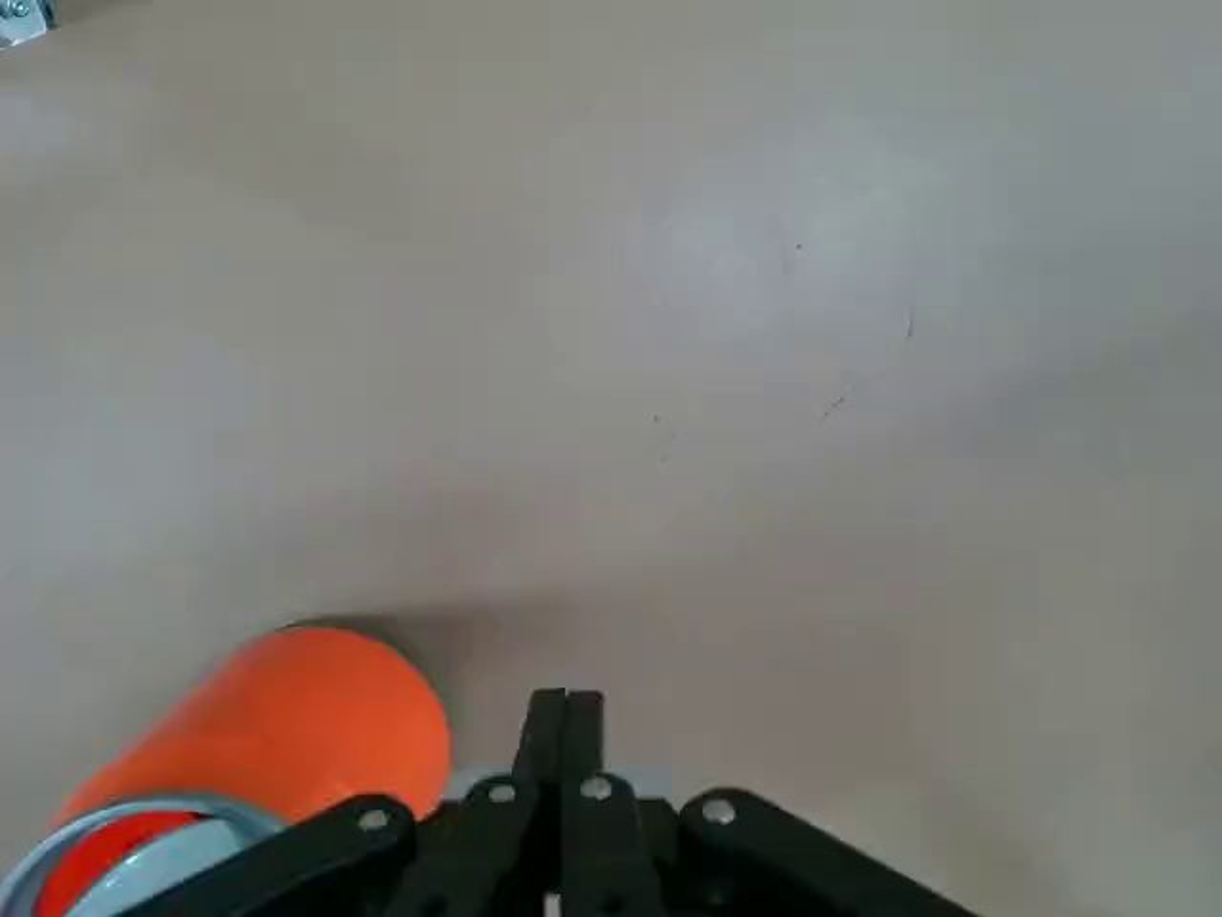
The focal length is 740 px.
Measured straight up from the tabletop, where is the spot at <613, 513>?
0.0 inches
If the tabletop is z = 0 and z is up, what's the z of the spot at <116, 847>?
7.8 inches
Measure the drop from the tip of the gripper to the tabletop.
14.3 inches
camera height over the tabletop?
20.2 inches
